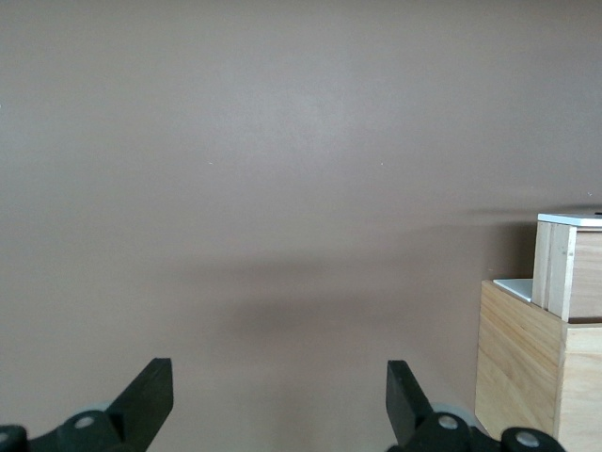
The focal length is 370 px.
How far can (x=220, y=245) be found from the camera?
0.602m

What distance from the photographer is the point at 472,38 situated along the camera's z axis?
1.844 ft

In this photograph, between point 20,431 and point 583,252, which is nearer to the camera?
point 20,431

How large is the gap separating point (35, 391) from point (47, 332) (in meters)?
0.110

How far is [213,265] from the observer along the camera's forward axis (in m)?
0.607

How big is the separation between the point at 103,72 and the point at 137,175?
0.537ft

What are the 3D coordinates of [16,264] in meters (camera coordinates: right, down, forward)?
(-0.476, 0.056, 0.598)

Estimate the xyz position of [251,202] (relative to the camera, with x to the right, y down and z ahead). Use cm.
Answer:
(-8.5, -4.4, 59.4)

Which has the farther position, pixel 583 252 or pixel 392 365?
pixel 583 252

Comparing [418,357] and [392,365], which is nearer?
[392,365]

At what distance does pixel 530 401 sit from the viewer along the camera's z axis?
0.494 metres

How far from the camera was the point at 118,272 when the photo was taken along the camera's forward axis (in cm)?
60.5

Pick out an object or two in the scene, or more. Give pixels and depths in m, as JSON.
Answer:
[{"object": "drawer", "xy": [555, 330], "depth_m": 0.447}]

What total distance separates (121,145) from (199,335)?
1.107 feet

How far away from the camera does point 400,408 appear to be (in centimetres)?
12.8

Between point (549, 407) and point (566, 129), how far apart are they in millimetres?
425

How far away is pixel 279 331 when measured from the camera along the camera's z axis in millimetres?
626

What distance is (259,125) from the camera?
0.575m
